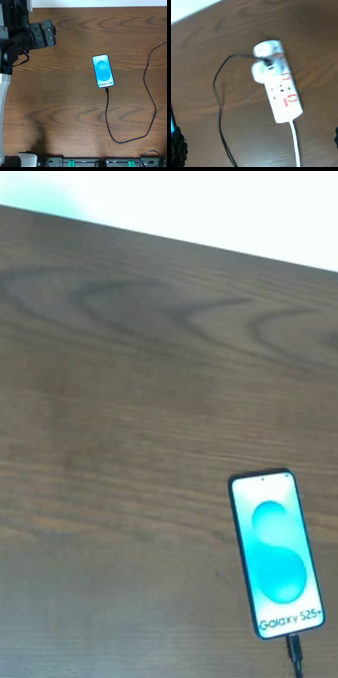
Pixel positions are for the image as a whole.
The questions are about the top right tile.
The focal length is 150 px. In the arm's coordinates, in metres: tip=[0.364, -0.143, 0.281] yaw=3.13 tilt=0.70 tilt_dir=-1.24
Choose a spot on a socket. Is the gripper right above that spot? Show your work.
Socket: pixel (279, 91)
Spot straight below the gripper: (288, 123)
Gap right in the picture ≈ -0.015 m
Gap up in the picture ≈ 0.072 m
Picture right, in the arm's axes = (cos(yaw), sin(yaw)) = (cos(3.13), sin(3.13)) = (-1.000, 0.012)
Picture up, in the arm's axes = (-sin(yaw), cos(yaw)) = (-0.012, -1.000)
Move = gap right × picture right + gap up × picture up = -0.015 × (-1.000, 0.012) + 0.072 × (-0.012, -1.000) = (0.014, -0.072) m
Goal = tip + move = (0.364, -0.143) + (0.014, -0.072) = (0.378, -0.215) m
Distance to move = √(0.014² + (-0.072)²) = 0.073 m
Lined up (within 0.02 m)? 0.073 ≥ 0.02, so no
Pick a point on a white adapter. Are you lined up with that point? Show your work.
White adapter: pixel (263, 68)
Spot straight below the gripper: (288, 123)
Gap right in the picture ≈ -0.045 m
Gap up in the picture ≈ 0.121 m
Picture right, in the arm's axes = (cos(yaw), sin(yaw)) = (cos(3.13), sin(3.13)) = (-1.000, 0.012)
Picture up, in the arm's axes = (-sin(yaw), cos(yaw)) = (-0.012, -1.000)
Move = gap right × picture right + gap up × picture up = -0.045 × (-1.000, 0.012) + 0.121 × (-0.012, -1.000) = (0.044, -0.122) m
Goal = tip + move = (0.364, -0.143) + (0.044, -0.122) = (0.408, -0.265) m
Distance to move = √(0.044² + (-0.122)²) = 0.130 m
Lined up (within 0.02 m)? 0.130 ≥ 0.02, so no
